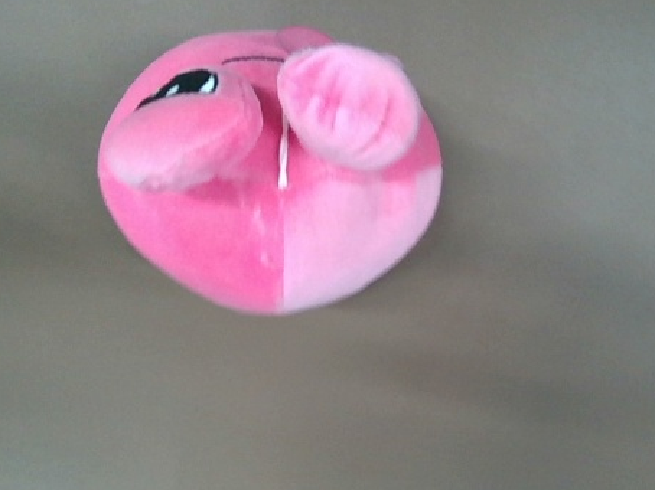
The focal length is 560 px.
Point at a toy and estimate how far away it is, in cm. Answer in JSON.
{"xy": [270, 159], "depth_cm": 23.1}
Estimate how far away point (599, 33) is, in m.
0.348
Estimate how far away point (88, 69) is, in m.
0.357
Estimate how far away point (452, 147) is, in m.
0.374
